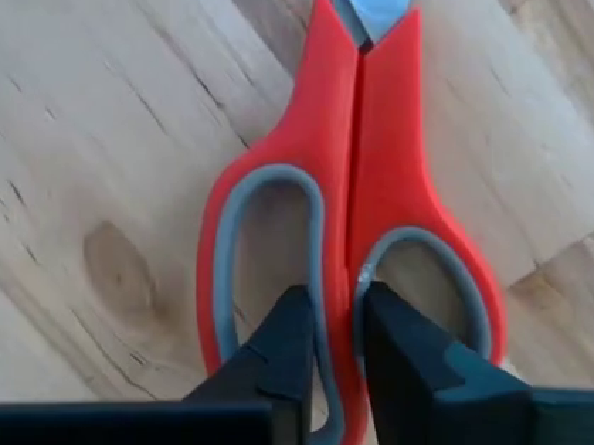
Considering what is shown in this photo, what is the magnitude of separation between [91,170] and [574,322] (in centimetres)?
10.8

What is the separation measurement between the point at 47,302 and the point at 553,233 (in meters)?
0.113

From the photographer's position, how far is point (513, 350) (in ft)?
0.323

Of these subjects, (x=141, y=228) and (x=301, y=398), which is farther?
(x=141, y=228)

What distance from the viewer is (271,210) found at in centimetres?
9.7

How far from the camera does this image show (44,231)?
104mm

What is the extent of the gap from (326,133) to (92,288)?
0.211 feet

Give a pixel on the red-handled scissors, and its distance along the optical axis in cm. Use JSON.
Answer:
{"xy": [348, 139], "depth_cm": 8.9}

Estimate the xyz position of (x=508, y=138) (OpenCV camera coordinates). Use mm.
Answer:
(41, -17, 91)

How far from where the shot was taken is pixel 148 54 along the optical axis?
0.094 m

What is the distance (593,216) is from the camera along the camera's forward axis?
92mm

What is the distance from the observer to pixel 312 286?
0.311 ft

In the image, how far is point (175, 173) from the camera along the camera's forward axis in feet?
0.323

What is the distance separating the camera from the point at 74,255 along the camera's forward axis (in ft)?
0.342

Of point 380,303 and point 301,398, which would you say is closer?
point 301,398

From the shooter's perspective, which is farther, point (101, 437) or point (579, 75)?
point (579, 75)

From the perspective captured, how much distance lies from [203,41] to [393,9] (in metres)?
0.037

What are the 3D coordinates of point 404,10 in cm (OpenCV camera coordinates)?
(2.0, -4.0, 8.7)
